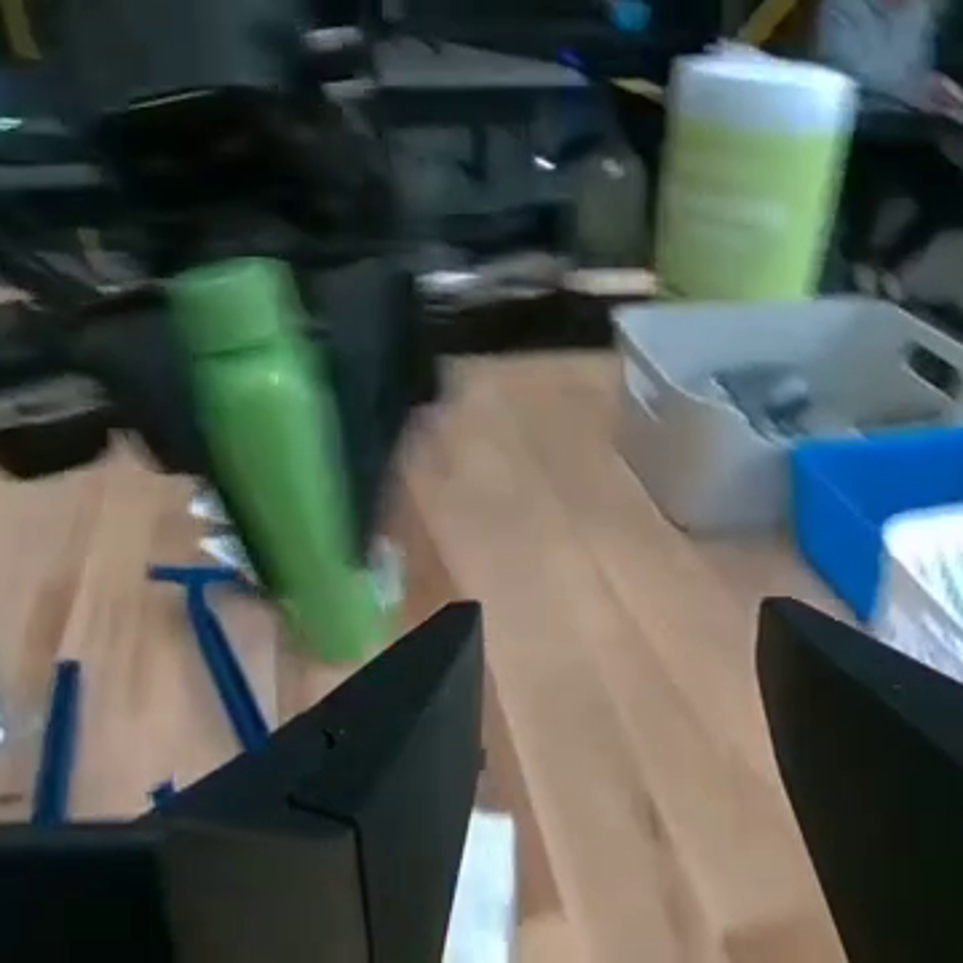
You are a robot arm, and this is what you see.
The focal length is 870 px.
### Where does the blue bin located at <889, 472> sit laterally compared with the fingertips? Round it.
Approximately 0.17 meters right.

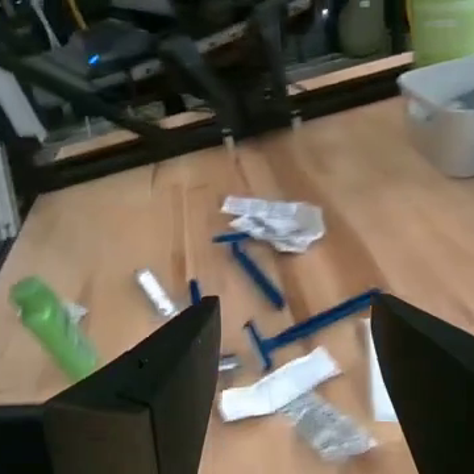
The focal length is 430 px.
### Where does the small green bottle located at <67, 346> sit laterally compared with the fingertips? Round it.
Approximately 0.16 meters left.

